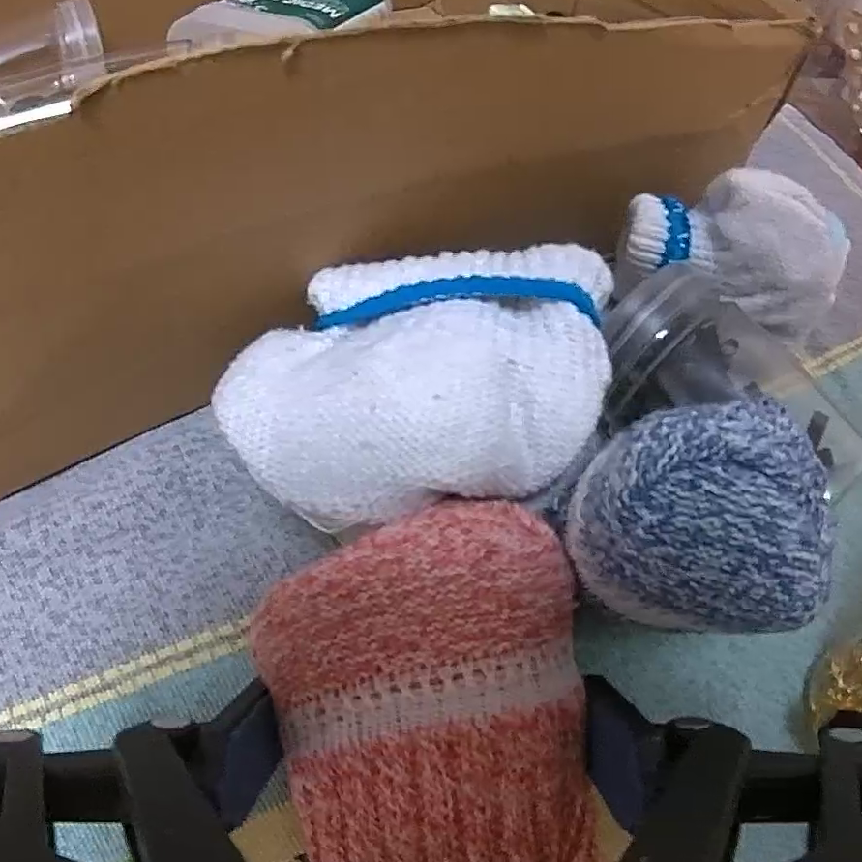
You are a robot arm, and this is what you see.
To reach the grey sock at (761,245), the box at (211,187) would have to move horizontally in the image, toward the right.
Relative to the box at (211,187), the green-labelled bottle in camera depth is farther.
Carrying the green-labelled bottle to the red sock at (432,689) means a horizontal move to the right in the frame.
Since the box at (211,187) won't move, the white sock at (412,410) must go to the left in the image to meet it.
For the blue sock at (702,515) to end up where the grey sock at (761,245) is, the camera-frame move is 4 centimetres right, 7 centimetres up and 6 centimetres forward.
